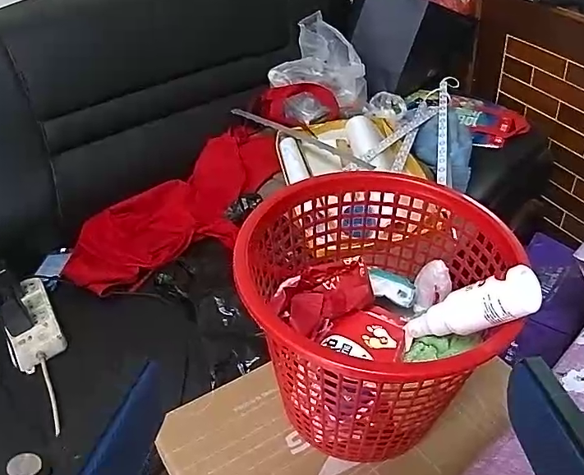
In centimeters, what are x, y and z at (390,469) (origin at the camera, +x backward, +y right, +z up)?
(-38.6, 7.9, -19.5)

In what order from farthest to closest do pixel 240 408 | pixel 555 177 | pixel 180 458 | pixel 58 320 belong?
pixel 555 177 → pixel 58 320 → pixel 240 408 → pixel 180 458

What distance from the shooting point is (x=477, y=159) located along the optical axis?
99.0 cm

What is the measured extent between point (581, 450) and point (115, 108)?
1021mm

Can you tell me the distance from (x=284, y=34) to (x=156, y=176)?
45.9 centimetres

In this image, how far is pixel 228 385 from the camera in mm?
454

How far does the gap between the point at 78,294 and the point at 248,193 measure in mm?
369

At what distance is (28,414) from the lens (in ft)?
2.03

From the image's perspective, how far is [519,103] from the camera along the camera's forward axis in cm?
114.3

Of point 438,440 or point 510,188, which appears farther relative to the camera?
point 510,188

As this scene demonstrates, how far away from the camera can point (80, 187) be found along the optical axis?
92.1 centimetres

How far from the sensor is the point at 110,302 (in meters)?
0.79

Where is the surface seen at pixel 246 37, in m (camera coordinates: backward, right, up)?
(-1.090, -0.109, 0.455)

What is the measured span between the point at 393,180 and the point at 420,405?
182 mm

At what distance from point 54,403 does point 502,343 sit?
1.989ft

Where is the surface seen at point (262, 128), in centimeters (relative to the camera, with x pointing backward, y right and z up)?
(-105.0, -6.4, 22.9)

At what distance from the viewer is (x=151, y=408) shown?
9.9 cm

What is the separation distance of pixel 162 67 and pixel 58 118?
24.5 centimetres

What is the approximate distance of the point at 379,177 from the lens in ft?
1.33

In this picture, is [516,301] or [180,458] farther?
[180,458]

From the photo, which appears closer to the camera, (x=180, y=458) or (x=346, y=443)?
(x=346, y=443)

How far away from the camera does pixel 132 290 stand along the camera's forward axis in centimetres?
81.6

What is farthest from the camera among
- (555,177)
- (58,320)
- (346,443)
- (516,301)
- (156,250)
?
(555,177)
